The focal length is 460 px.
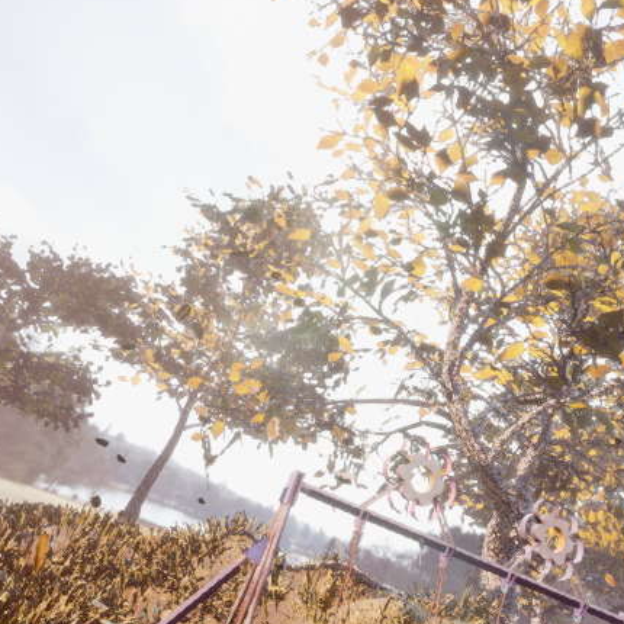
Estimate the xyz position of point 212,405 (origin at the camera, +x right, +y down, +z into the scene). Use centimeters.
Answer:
(-911, 898, 4513)

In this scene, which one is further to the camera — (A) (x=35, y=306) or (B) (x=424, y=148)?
(A) (x=35, y=306)

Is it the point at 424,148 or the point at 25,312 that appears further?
the point at 25,312

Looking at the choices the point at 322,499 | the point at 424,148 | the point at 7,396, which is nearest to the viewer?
the point at 322,499

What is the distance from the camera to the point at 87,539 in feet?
66.0

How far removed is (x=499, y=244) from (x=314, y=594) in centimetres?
1568

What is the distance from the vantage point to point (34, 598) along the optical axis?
1419 cm

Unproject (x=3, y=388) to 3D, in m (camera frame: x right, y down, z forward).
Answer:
(-21.45, 5.48, 35.27)

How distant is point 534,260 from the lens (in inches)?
796

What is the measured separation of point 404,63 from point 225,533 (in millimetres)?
20797

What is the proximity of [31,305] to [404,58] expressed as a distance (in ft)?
108

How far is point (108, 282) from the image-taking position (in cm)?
3879

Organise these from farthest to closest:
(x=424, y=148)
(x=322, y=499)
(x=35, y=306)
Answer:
(x=35, y=306) > (x=424, y=148) > (x=322, y=499)

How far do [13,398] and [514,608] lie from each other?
1370 inches

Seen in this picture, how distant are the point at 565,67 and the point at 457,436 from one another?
14.2 m

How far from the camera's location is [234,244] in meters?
41.5

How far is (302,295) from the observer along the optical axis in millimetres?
20980

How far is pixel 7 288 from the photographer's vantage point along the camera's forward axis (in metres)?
36.7

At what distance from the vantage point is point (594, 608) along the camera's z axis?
6.61 m

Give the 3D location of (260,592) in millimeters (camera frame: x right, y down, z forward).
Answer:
(-552, 3191, 5255)

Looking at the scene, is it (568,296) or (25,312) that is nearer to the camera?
(568,296)

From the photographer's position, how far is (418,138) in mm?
16968

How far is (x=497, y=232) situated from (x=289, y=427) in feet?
50.5
